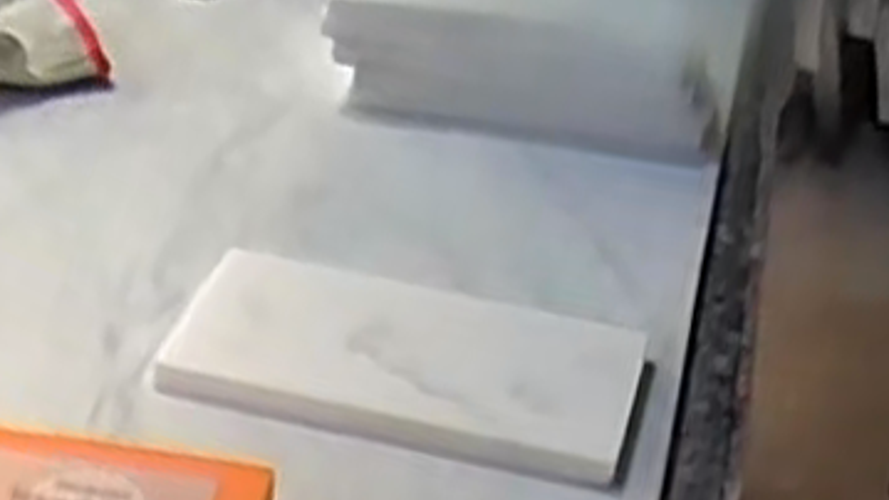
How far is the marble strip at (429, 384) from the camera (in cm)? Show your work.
Edge pixels: (177, 316), (635, 415)
Actual size ≈ 15.3 cm
Apparent size = √((635 − 177)² + (415 − 316)²) = 469 px
Focal length ≈ 1660 px
Depth = focal length × actual size ÷ apparent size = 1660 × 15.3 ÷ 469 = 54.2 cm
